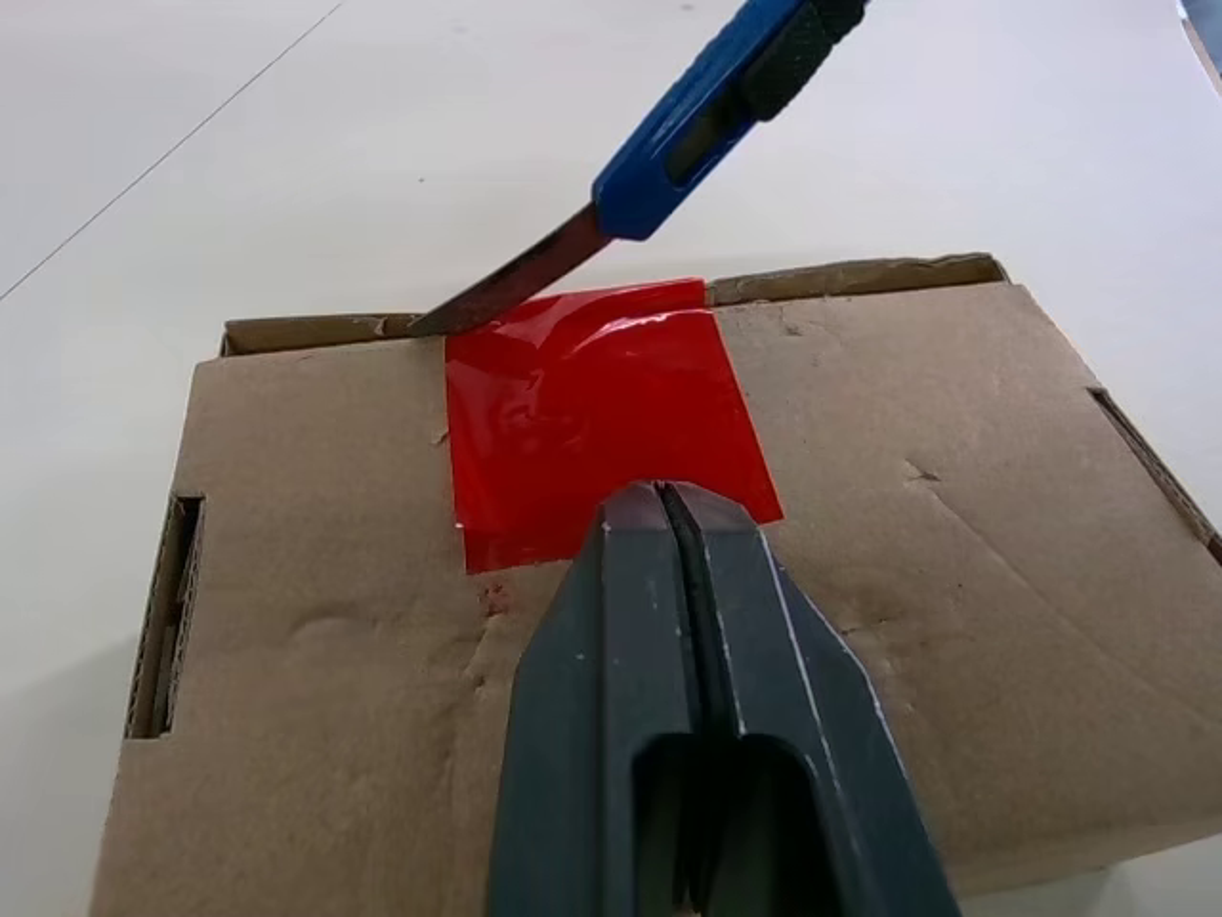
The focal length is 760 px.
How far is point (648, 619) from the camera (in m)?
0.064
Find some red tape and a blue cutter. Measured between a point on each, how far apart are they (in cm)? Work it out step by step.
Red tape: at (592, 392), depth ~ 11.7 cm
Blue cutter: at (760, 58), depth ~ 10.3 cm
Offset across the image ~ 5.1 cm
Depth offset = 11.7 - 10.3 = 1.4 cm
Total distance = sqrt(offset across the image**2 + depth offset**2) = sqrt(5.1**2 + 1.4**2) = 5.3 cm
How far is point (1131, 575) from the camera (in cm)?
10.0
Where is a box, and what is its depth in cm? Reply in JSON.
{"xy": [1012, 562], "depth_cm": 10.2}
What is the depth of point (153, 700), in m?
0.089
